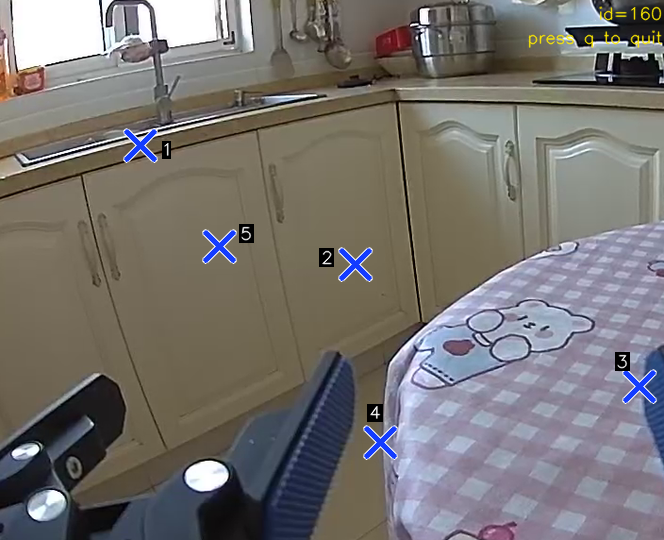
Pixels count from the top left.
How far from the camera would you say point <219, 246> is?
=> 1.34 metres
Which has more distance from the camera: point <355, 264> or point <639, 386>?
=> Point <355, 264>
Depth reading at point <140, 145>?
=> 1.17 metres
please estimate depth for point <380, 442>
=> 1.40 metres
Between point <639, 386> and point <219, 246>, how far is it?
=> 1.13 metres
